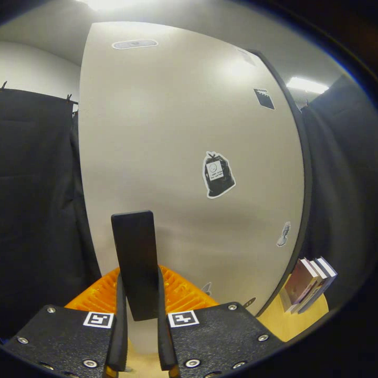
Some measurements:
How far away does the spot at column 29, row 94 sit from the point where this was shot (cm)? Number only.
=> 56.4
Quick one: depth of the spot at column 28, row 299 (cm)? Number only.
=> 39.7
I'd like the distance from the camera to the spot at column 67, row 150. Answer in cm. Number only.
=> 90.7
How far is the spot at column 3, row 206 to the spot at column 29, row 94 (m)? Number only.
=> 0.849
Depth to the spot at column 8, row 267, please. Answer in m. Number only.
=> 0.384
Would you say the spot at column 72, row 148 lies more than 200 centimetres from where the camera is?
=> no
